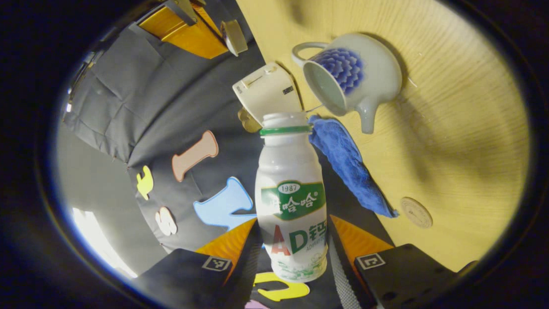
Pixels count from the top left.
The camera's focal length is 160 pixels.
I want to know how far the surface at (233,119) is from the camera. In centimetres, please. Approximately 62.5 cm.
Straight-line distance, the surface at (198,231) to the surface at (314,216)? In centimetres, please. Approximately 69.4 cm.
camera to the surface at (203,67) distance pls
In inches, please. Approximately 19.7 in.
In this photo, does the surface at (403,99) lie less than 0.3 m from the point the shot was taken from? Yes.
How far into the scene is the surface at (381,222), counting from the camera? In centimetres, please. Approximately 41.4 cm.
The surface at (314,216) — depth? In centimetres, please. Approximately 10.0 cm.
